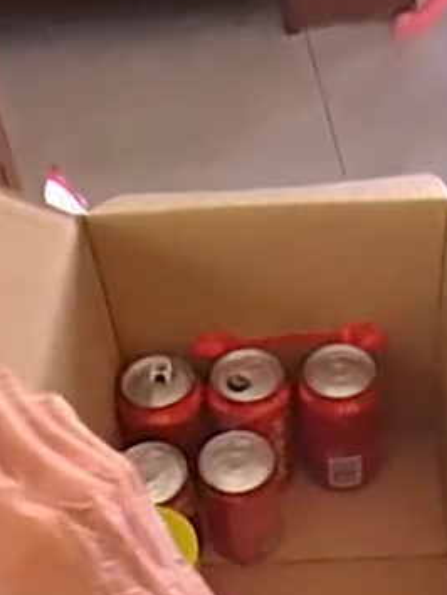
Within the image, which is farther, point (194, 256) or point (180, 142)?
point (180, 142)

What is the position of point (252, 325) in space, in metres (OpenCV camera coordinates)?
(0.023, 0.022, 0.804)

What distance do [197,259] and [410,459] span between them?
240 millimetres

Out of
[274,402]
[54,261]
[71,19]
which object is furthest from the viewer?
[71,19]

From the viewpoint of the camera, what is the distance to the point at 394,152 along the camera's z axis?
185.6cm

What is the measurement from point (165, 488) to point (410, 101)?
4.167 feet

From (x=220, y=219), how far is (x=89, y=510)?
519 mm

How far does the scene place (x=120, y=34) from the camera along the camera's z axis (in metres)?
2.049

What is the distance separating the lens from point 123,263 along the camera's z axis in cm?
79.2

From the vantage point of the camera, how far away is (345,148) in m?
1.873

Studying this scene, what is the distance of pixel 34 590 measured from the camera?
0.254 metres

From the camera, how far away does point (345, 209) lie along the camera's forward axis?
74.6cm

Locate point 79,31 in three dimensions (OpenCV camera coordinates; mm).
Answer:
(-270, -506, 2069)

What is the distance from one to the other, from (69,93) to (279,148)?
44.4 centimetres

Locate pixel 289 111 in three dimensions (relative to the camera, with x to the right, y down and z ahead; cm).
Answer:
(12.5, -34.0, 191.9)

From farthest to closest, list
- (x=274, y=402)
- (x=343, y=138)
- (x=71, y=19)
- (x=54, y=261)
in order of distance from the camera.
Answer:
(x=71, y=19) > (x=343, y=138) > (x=274, y=402) > (x=54, y=261)

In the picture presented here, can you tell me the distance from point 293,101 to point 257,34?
0.139 meters

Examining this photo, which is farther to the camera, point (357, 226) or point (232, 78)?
point (232, 78)

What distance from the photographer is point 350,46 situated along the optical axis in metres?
1.853

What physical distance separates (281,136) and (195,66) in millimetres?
221

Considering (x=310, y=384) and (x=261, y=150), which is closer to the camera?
(x=310, y=384)

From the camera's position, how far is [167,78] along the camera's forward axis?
203.4cm

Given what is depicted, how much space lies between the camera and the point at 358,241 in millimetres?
749
